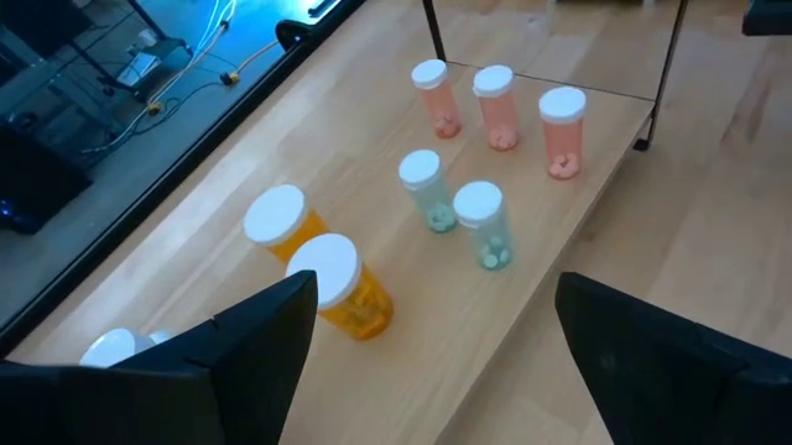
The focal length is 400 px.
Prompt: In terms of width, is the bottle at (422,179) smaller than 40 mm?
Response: yes

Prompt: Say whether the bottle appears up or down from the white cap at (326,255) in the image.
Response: up

